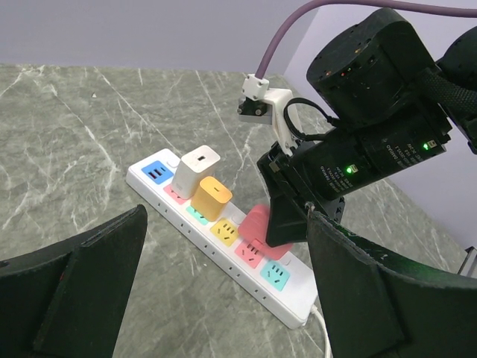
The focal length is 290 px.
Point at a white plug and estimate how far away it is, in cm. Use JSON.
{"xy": [197, 164], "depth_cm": 36.7}
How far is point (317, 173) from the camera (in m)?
0.268
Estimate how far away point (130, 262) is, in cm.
12.9
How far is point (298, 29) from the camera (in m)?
0.846
